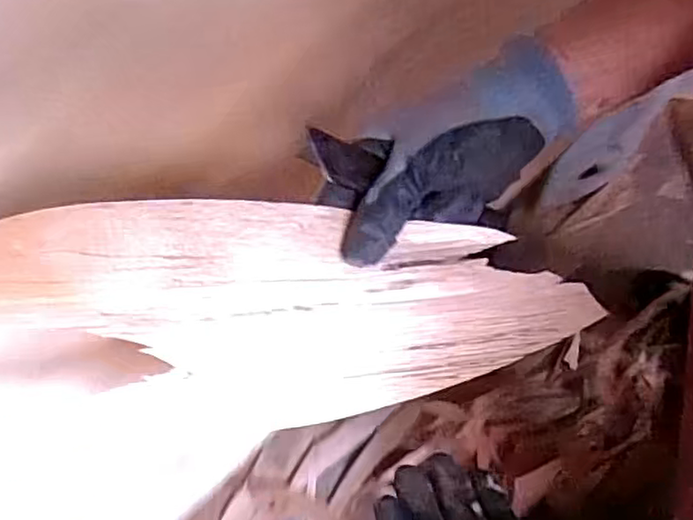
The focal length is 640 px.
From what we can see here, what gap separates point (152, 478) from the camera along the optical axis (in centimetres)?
39.7

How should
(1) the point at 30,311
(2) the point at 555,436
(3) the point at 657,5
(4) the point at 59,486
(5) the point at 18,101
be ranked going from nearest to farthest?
(1) the point at 30,311, (3) the point at 657,5, (4) the point at 59,486, (5) the point at 18,101, (2) the point at 555,436

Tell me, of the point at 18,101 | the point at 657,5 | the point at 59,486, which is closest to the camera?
the point at 657,5

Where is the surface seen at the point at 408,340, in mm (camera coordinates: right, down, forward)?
(33, 45, 349)

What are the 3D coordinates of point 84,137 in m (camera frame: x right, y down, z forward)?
(-0.198, -0.090, 0.494)

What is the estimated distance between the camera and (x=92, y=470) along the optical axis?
0.399 m

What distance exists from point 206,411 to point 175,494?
0.314ft

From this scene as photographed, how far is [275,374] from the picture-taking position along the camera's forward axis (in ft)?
1.110

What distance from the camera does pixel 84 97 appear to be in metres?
0.497

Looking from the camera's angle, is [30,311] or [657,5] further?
[657,5]

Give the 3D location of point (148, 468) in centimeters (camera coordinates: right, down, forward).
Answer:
(-12.9, 13.6, 39.9)

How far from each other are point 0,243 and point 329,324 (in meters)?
0.170

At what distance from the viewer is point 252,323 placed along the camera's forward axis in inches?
12.80

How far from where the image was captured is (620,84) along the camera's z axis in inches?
14.22

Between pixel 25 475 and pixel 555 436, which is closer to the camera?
pixel 25 475

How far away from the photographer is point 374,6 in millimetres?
551

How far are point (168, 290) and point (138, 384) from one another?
12.5cm

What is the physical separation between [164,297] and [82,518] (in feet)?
0.585

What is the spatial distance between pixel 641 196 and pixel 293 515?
914 mm

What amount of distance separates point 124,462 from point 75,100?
0.898 ft

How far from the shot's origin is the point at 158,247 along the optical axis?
32.4 centimetres

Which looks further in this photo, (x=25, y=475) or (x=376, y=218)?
(x=25, y=475)

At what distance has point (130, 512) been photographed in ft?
1.279
